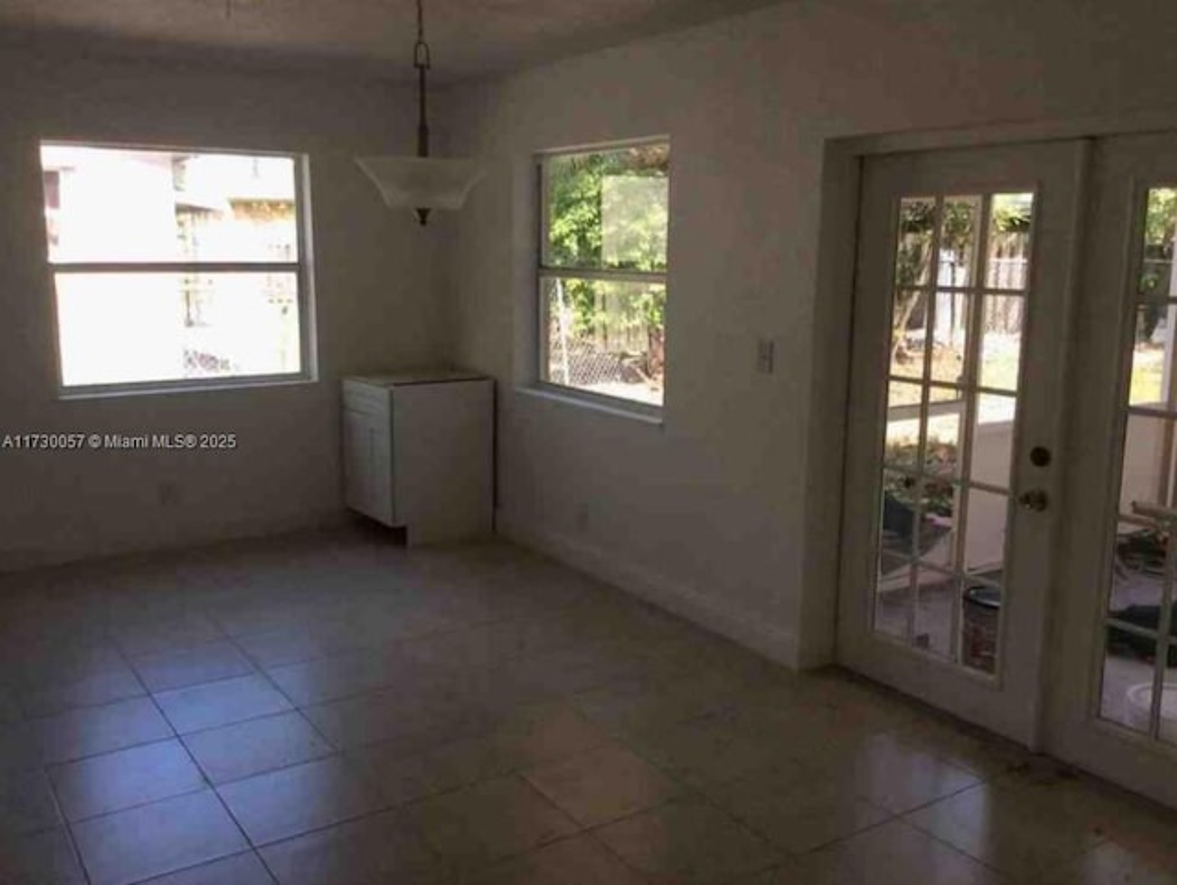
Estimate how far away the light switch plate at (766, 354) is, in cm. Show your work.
Edge pixels: (765, 338), (765, 374)
True size ~ 13.1 cm
Size in pixels = 374 - 338 = 36 px
Focal length ~ 1090 px
Depth = focal length * true size / size in pixels = 1090 * 13.1 / 36 = 396.6 cm
